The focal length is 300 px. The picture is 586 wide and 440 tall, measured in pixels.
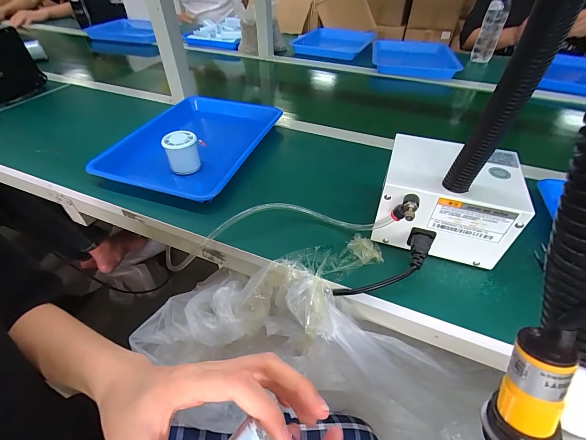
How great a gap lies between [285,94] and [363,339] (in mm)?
926

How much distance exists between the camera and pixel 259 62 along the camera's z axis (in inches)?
43.10

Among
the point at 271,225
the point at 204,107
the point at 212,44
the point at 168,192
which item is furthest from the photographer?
the point at 212,44

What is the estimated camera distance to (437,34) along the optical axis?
2124 millimetres

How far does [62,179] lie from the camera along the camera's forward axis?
0.521 meters

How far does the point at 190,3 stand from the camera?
5.024 ft

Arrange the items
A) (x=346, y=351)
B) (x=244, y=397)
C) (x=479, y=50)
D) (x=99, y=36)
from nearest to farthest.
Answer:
(x=244, y=397)
(x=346, y=351)
(x=479, y=50)
(x=99, y=36)

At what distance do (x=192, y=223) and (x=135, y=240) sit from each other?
0.989 m

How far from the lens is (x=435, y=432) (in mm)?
448

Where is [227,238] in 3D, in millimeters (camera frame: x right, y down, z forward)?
(-93, 26, 426)

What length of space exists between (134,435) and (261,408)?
81 millimetres

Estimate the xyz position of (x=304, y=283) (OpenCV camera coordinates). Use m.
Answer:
(0.015, 0.082, 0.385)

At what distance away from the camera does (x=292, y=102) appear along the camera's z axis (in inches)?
42.89

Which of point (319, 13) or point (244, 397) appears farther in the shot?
point (319, 13)

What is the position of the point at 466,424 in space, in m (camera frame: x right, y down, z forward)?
(0.261, 0.307, 0.449)

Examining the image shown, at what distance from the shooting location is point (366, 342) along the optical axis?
37.8 centimetres

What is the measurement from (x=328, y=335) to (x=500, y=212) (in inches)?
9.50

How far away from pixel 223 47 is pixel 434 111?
0.794 metres

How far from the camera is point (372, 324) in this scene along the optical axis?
41.1 cm

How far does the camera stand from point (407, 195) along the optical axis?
354 mm

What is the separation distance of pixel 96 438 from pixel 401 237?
0.433 m

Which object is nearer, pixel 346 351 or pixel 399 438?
pixel 346 351

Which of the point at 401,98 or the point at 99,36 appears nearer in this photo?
the point at 401,98
